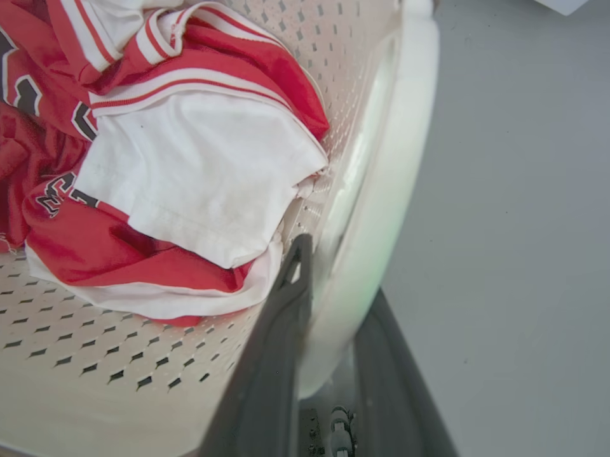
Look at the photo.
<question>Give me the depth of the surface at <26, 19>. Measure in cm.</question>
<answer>Around 20.2 centimetres.</answer>
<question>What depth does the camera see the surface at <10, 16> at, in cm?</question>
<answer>Around 20.0 centimetres.</answer>
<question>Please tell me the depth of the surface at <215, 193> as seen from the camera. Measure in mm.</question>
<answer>Around 208 millimetres.</answer>
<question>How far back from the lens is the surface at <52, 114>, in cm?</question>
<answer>Around 21.5 centimetres.</answer>
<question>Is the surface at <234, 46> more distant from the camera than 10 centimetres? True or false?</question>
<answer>True.</answer>
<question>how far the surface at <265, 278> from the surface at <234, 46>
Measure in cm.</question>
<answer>Around 15.8 centimetres.</answer>
